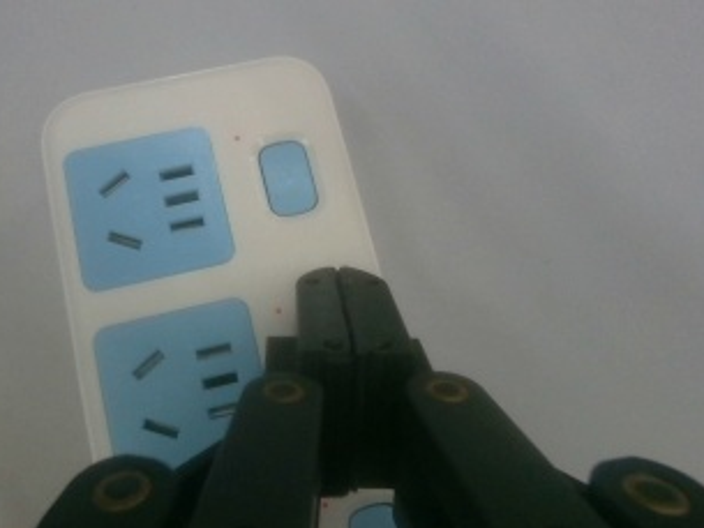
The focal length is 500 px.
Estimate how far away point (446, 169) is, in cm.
15.1
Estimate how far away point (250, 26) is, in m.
0.156
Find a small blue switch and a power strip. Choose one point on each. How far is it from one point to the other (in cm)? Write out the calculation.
Small blue switch: pixel (285, 164), depth ≈ 11.8 cm
Power strip: pixel (201, 190), depth ≈ 11.6 cm
Offset across the image ≈ 2.0 cm
Depth offset = 11.8 - 11.6 = 0.2 cm
Total distance = √(offset across the image² + depth offset²) = √(2.0² + 0.2²) = 2.0 cm
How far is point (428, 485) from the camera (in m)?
0.064
